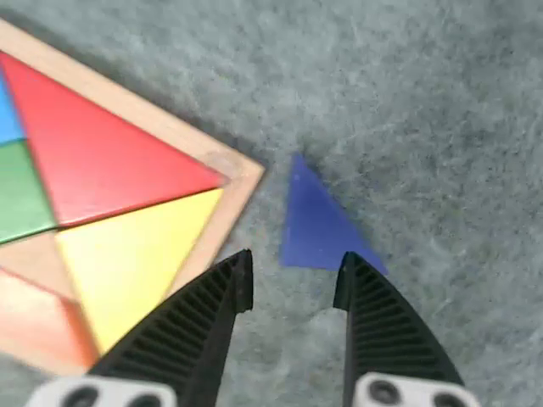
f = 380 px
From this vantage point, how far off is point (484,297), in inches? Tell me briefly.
Depth: 7 in.
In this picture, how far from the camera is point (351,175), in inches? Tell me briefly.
7 in.
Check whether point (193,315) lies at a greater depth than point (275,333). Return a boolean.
false
